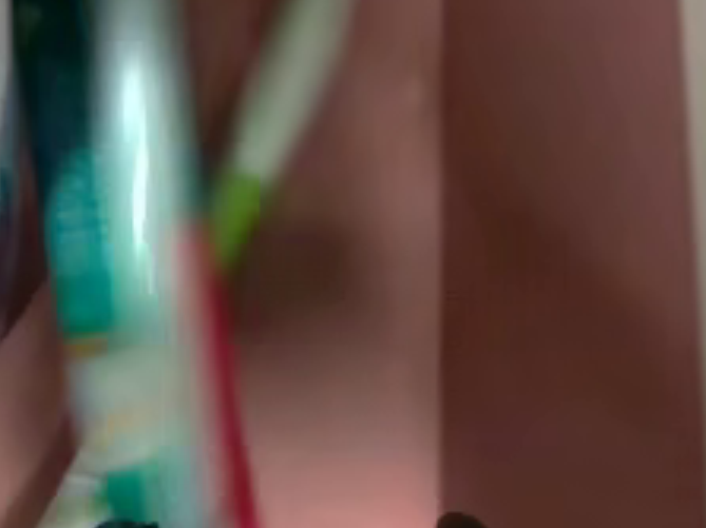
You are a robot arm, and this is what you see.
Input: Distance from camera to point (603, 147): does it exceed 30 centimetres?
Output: nope
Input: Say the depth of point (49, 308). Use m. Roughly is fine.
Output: approx. 0.17 metres
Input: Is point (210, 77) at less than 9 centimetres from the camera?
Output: nope
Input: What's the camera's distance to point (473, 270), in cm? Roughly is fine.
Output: approx. 18 centimetres
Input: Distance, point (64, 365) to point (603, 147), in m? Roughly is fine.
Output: approx. 0.09 metres
